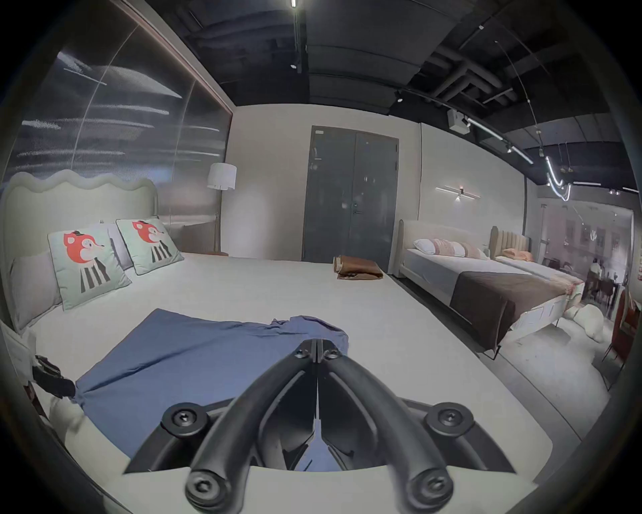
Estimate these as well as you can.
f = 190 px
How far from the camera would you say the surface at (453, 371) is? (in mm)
357 millimetres
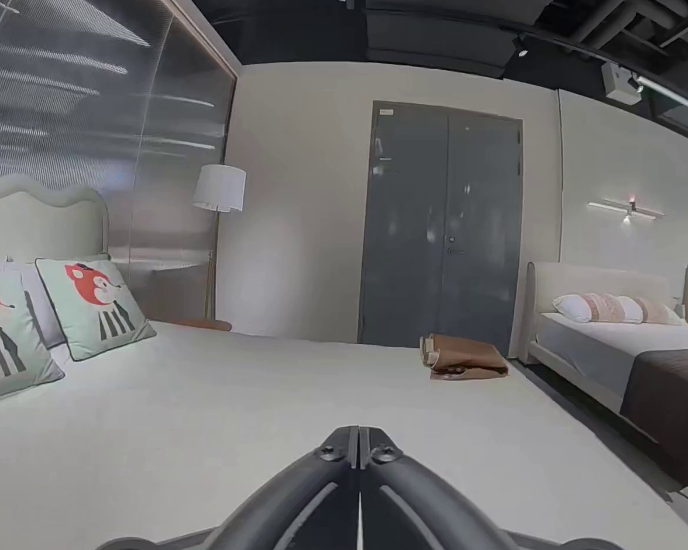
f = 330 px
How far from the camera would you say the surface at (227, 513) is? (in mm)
384 millimetres
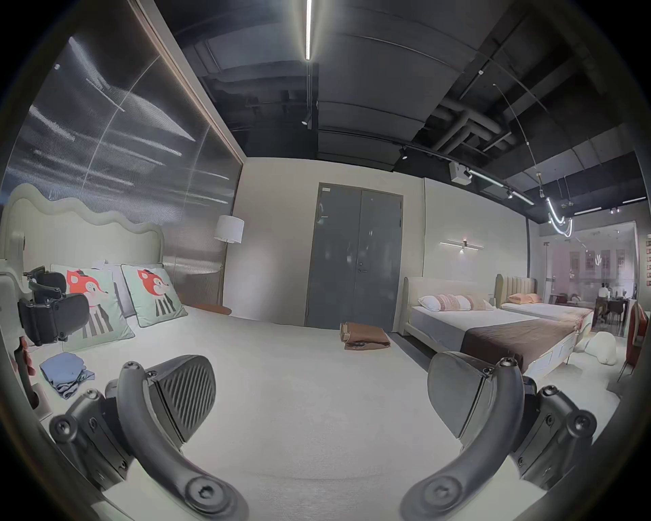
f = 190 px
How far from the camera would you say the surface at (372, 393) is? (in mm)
573 millimetres
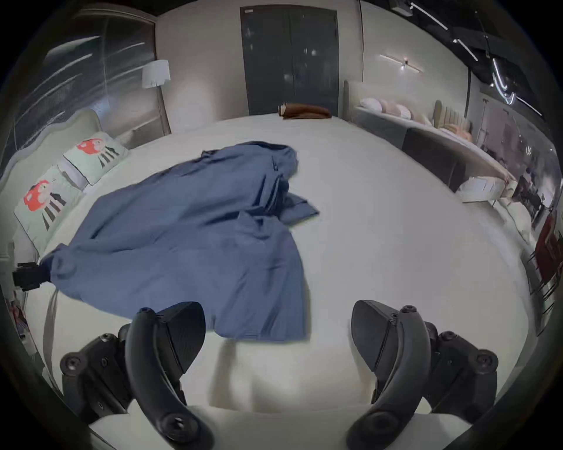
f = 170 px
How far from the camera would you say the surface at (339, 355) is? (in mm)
101 millimetres
